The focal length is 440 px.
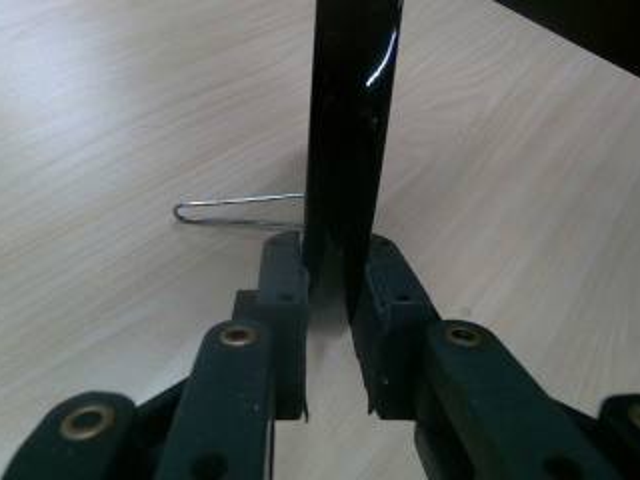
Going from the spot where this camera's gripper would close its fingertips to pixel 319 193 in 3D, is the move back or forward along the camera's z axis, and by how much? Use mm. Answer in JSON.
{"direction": "back", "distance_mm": 32}

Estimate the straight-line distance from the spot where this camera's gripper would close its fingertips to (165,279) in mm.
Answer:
120

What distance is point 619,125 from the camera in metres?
0.401

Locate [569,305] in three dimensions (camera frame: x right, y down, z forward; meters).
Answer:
(0.142, 0.037, 0.261)

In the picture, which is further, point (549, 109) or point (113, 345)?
point (549, 109)

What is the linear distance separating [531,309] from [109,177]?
247mm

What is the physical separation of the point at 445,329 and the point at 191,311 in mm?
151

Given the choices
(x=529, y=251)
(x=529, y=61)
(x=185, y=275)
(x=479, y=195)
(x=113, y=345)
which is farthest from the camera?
(x=529, y=61)

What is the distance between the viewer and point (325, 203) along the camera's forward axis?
0.082 meters

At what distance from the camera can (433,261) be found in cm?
25.5

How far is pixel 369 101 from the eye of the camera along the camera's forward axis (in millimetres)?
74

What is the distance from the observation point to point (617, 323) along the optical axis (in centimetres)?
26.2

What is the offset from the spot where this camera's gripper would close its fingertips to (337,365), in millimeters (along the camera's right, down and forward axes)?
(7, 51, 90)

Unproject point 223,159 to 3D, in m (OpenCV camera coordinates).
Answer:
(-0.060, -0.050, 0.263)

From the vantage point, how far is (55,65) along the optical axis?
277 mm

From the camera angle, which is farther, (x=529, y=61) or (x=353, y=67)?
(x=529, y=61)

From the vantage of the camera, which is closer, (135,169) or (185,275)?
(185,275)

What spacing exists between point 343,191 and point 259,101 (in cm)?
24.5

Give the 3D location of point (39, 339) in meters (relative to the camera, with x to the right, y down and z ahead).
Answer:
(-0.120, 0.042, 0.175)

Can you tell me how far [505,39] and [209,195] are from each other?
14.79 inches

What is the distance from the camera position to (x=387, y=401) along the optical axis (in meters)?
0.081

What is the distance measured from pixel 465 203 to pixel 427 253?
0.185 feet

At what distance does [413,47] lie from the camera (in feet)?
1.317

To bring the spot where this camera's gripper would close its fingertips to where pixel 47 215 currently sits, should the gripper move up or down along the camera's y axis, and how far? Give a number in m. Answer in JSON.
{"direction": "up", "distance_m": 0.020}

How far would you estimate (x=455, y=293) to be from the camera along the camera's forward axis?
24.6 centimetres

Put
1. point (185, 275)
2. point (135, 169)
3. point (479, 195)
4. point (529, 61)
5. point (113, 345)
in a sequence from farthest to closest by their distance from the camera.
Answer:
1. point (529, 61)
2. point (479, 195)
3. point (135, 169)
4. point (185, 275)
5. point (113, 345)

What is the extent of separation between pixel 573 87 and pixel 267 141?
1.041 feet
